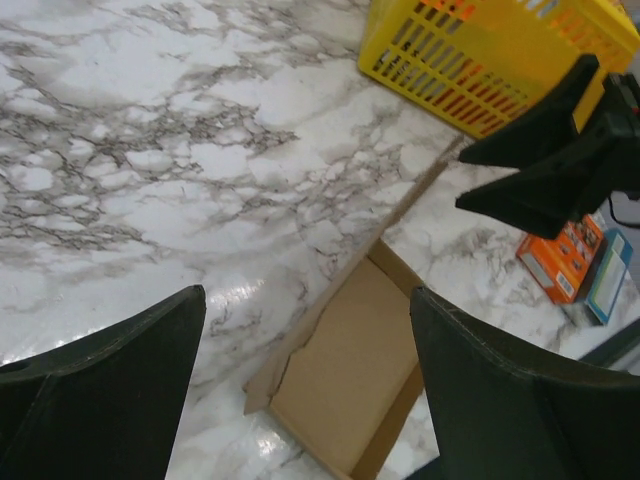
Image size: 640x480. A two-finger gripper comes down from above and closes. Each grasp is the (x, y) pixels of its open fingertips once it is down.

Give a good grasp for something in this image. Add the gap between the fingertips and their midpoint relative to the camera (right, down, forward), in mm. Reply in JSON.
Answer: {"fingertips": [[322, 273], [344, 291]], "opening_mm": 26, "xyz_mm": [10, 33, 344]}

